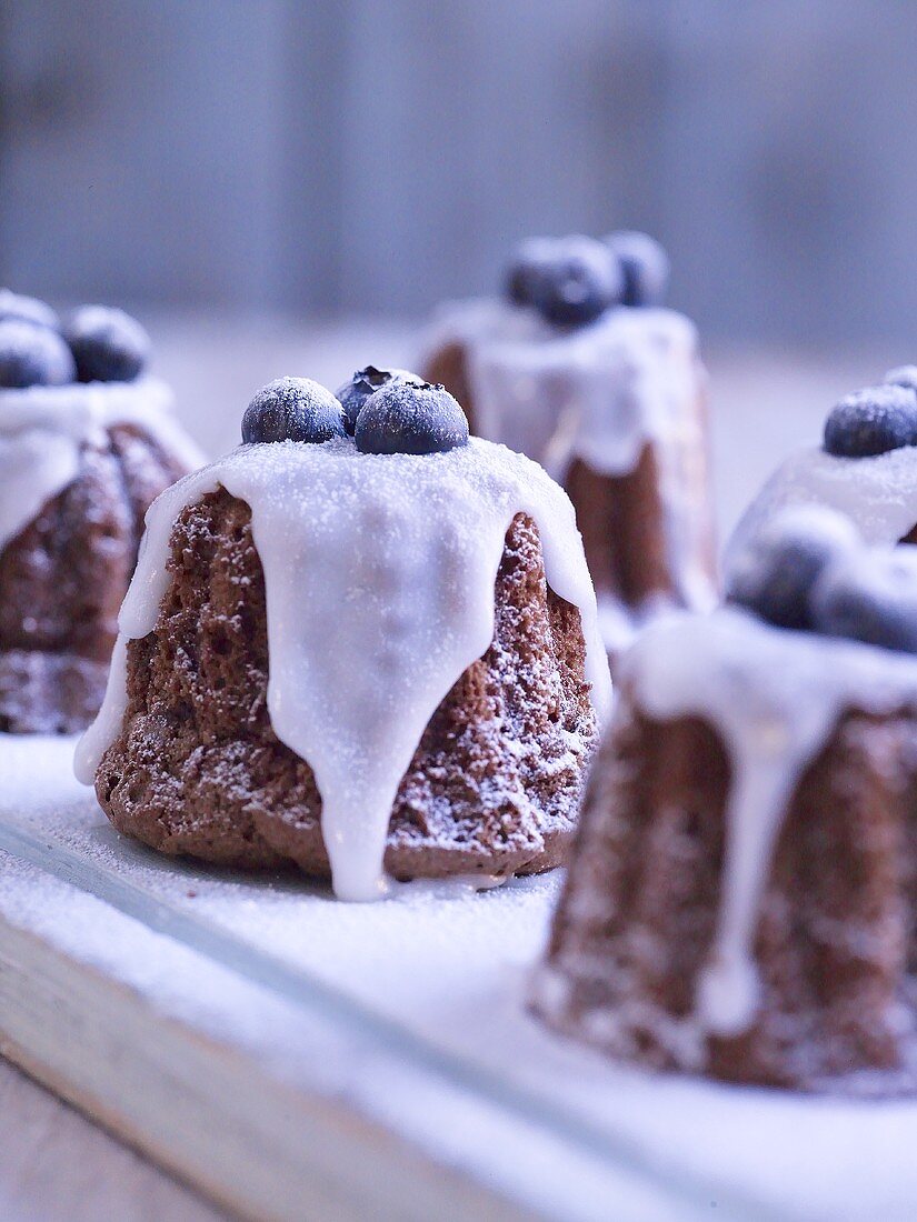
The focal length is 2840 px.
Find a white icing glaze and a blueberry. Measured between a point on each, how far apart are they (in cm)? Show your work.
White icing glaze: pixel (367, 608), depth ≈ 37.6 cm
Blueberry: pixel (789, 563), depth ≈ 32.2 cm
Offset across the image ≈ 5.0 cm
Depth offset = 37.6 - 32.2 = 5.4 cm
Straight-line distance = sqrt(offset across the image^2 + depth offset^2) = sqrt(5.0^2 + 5.4^2) = 7.4 cm
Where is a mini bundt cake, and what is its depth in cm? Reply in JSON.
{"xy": [356, 649], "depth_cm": 37.6}
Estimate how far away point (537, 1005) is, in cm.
32.8
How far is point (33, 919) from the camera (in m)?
0.362
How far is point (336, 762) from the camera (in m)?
0.375
